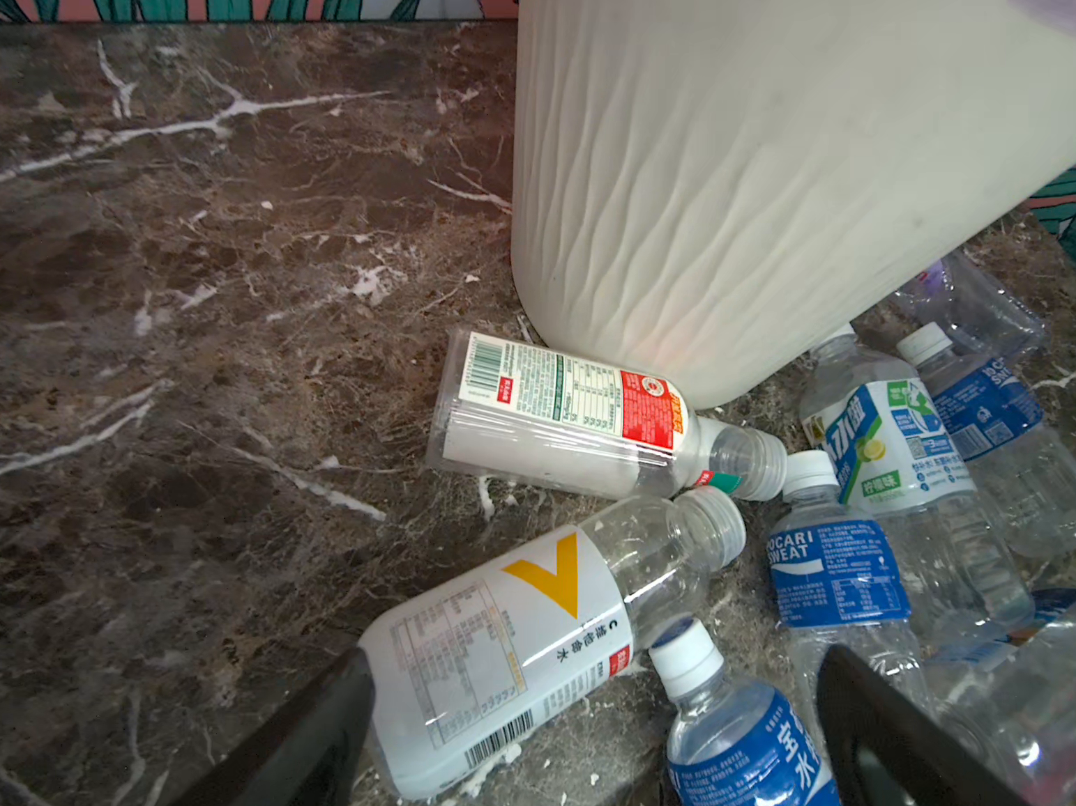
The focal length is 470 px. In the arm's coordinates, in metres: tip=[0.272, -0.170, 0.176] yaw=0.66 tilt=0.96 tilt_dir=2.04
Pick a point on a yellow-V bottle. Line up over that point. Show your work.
Yellow-V bottle: pixel (515, 635)
Going straight down, the gripper lands at: (520, 667)
Error right in the picture ≈ -0.003 m
Error up in the picture ≈ 0.011 m
Picture right, in the arm's axes = (cos(yaw), sin(yaw)) = (cos(0.66), sin(0.66)) = (0.790, 0.613)
Picture up, in the arm's axes = (-sin(yaw), cos(yaw)) = (-0.613, 0.790)
Move = error right × picture right + error up × picture up = -0.003 × (0.790, 0.613) + 0.011 × (-0.613, 0.790) = (-0.009, 0.007) m
Goal = tip + move = (0.272, -0.170) + (-0.009, 0.007) = (0.263, -0.163) m
Length of the move = √((-0.009)² + 0.007²) = 0.011 m
Lined up already (within 0.02 m)? 0.011 < 0.02, so yes
